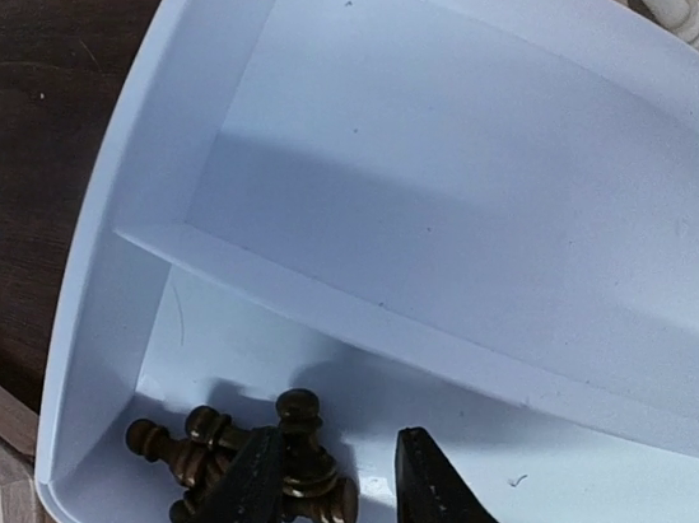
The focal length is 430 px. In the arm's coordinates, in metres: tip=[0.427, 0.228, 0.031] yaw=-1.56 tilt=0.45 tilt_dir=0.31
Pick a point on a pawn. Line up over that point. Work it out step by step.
Pawn: pixel (310, 467)
Where the gripper would land: (346, 425)
Gap right in the image ~ -0.008 m
Gap up in the image ~ -0.009 m
Image right, in the arm's axes = (cos(yaw), sin(yaw)) = (cos(-1.56), sin(-1.56)) = (0.011, -1.000)
Image up, in the arm's axes = (-sin(yaw), cos(yaw)) = (1.000, 0.011)
Move = gap right * image right + gap up * image up = -0.008 * (0.011, -1.000) + (-0.009) * (1.000, 0.011) = (-0.009, 0.008) m
New position = tip + move = (0.427, 0.228) + (-0.009, 0.008) = (0.418, 0.236) m
Distance to move = sqrt((-0.009)**2 + 0.008**2) = 0.012 m
Lined up already (within 0.02 m)? 0.012 < 0.02, so yes
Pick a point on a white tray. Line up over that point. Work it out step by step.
White tray: pixel (409, 174)
Where the gripper would land: (346, 425)
Gap right in the image ~ 0.017 m
Gap up in the image ~ 0.065 m
Image right, in the arm's axes = (cos(yaw), sin(yaw)) = (cos(-1.56), sin(-1.56)) = (0.011, -1.000)
Image up, in the arm's axes = (-sin(yaw), cos(yaw)) = (1.000, 0.011)
Move = gap right * image right + gap up * image up = 0.017 * (0.011, -1.000) + 0.065 * (1.000, 0.011) = (0.065, -0.016) m
New position = tip + move = (0.427, 0.228) + (0.065, -0.016) = (0.492, 0.212) m
Distance to move = sqrt(0.065**2 + (-0.016)**2) = 0.067 m
Lined up already (within 0.02 m)? 0.067 >= 0.02, so no
